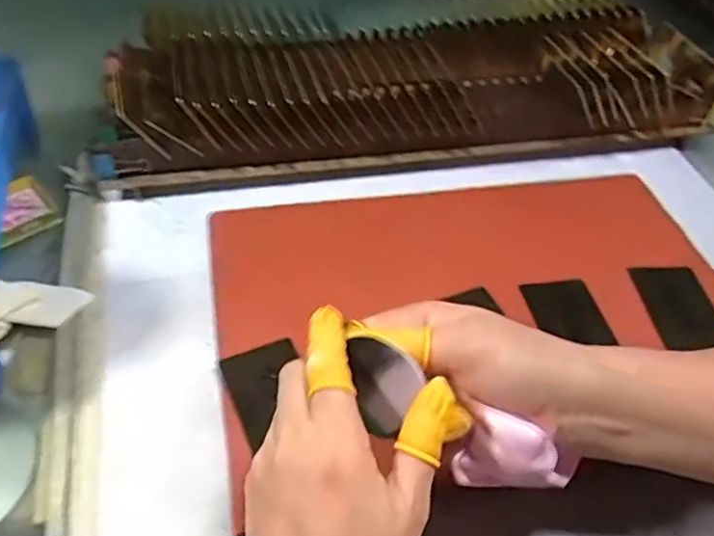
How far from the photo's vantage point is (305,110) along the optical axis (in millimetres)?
488

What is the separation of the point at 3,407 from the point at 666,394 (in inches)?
15.50

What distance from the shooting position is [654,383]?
0.304 metres

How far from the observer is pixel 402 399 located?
0.279m

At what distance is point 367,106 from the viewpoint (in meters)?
0.497

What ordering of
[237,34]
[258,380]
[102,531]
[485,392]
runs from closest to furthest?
[485,392] < [102,531] < [258,380] < [237,34]

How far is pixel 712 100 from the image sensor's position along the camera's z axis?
0.575 meters

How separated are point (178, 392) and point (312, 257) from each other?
17.4cm

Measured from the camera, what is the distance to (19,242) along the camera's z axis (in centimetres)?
48.2

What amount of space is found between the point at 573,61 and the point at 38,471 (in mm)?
522

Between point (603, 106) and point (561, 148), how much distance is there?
5.3 centimetres

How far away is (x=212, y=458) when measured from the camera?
384 millimetres

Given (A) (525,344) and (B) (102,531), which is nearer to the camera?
(A) (525,344)

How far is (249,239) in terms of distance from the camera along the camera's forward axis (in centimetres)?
53.0

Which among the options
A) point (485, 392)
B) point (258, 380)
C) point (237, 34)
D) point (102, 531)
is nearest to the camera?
point (485, 392)

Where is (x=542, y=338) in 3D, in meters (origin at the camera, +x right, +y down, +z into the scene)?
(0.086, 0.033, 0.297)

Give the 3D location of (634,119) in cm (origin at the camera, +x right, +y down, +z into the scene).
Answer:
(24.9, -13.4, 57.3)

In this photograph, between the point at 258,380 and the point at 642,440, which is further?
the point at 258,380

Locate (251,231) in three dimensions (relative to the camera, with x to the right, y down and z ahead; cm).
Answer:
(-9.0, -3.1, 52.8)

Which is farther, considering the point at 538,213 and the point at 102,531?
the point at 538,213

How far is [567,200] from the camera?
1.857 ft

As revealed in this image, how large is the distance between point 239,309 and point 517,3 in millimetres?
422
